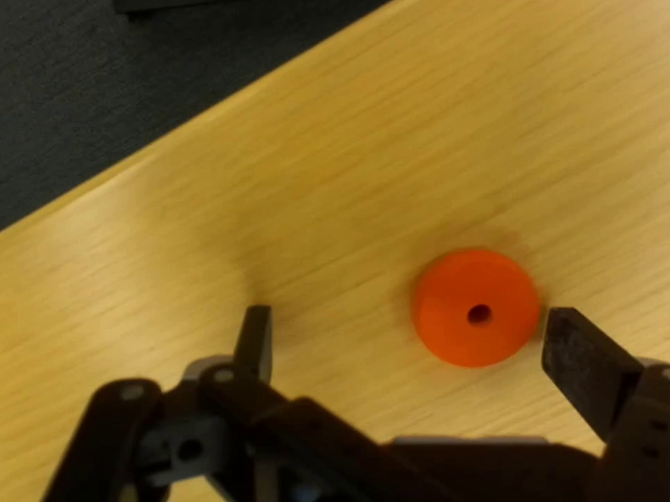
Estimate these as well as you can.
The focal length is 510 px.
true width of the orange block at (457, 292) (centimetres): 4
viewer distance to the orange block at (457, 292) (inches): 6
